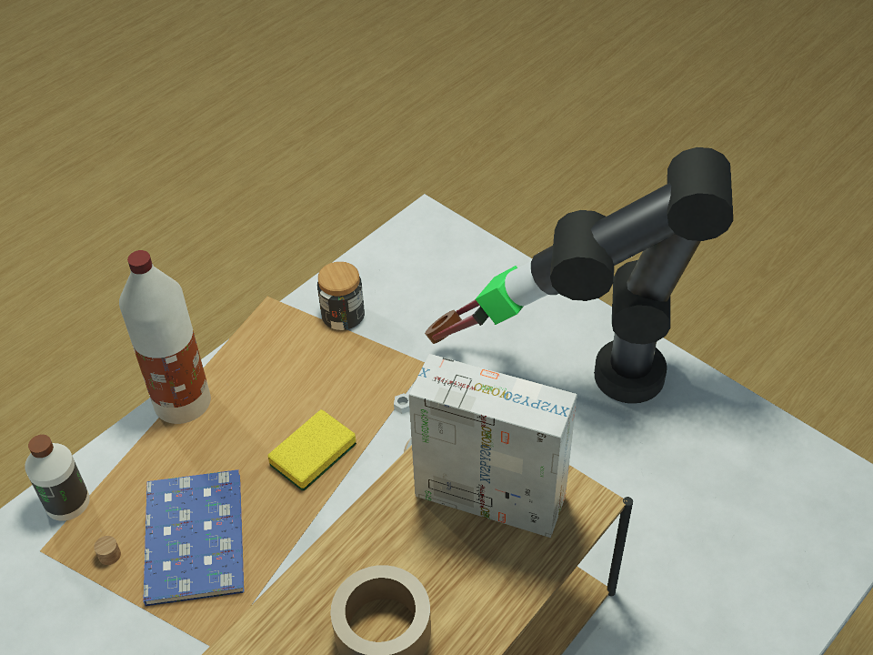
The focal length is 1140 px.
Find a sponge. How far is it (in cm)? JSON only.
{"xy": [312, 449], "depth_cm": 166.9}
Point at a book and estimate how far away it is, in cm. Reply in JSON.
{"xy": [193, 538], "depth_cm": 158.8}
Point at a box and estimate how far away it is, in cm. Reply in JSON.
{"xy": [491, 443], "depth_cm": 124.3}
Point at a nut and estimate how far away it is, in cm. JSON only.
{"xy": [400, 399], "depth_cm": 175.0}
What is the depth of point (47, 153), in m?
3.638
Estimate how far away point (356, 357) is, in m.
1.817
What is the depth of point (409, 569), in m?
1.316
